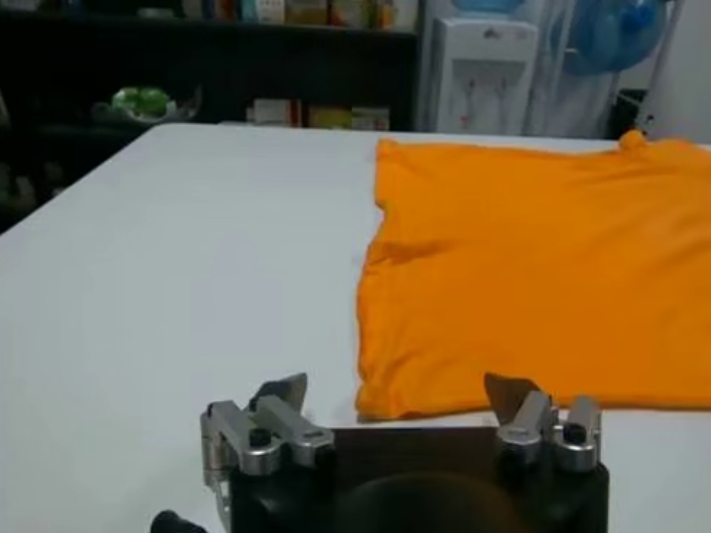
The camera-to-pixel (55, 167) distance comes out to 2.026 meters.
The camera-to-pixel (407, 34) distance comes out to 1.549 meters.
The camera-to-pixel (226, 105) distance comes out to 1.915 meters.
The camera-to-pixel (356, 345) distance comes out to 0.278 meters.
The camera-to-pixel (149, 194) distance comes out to 0.462 meters.
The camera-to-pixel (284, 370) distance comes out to 0.260 meters.
